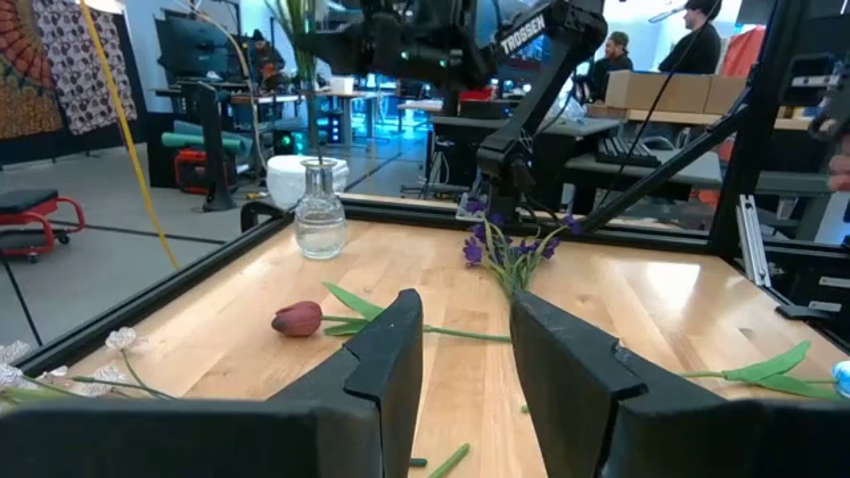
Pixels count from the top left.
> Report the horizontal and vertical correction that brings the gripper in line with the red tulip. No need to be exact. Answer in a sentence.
Before approaching the red tulip, the arm must first move 14 centimetres to the left and 16 centimetres down.
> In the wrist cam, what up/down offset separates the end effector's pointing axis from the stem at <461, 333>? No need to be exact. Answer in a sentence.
In the wrist camera image, the vertical offset of the stem at <461, 333> from the gripper's pointing line is 18 centimetres down.
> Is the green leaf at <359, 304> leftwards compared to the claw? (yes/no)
Yes.
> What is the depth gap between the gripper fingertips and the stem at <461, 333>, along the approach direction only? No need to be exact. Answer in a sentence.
Along the tool axis, the stem at <461, 333> sits beyond the tool tip by 28 centimetres.
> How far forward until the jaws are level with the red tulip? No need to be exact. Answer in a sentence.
The red tulip lies ahead of the gripper tips, along the gripper axis, by 26 centimetres.
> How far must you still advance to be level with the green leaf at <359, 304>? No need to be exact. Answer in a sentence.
Measured along the approach axis, the fingertips are short of the green leaf at <359, 304> by 33 centimetres.
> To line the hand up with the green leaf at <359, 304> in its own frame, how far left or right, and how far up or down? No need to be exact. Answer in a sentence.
The gripper should go 9 centimetres to the left and 17 centimetres down.
